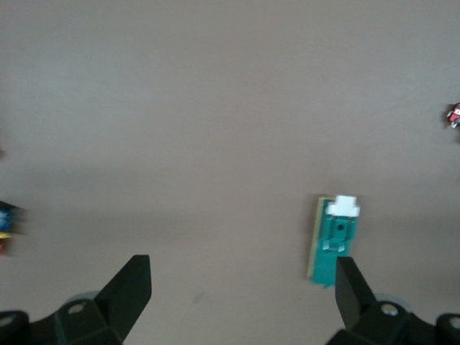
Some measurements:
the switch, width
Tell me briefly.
Something like 5.4 cm.
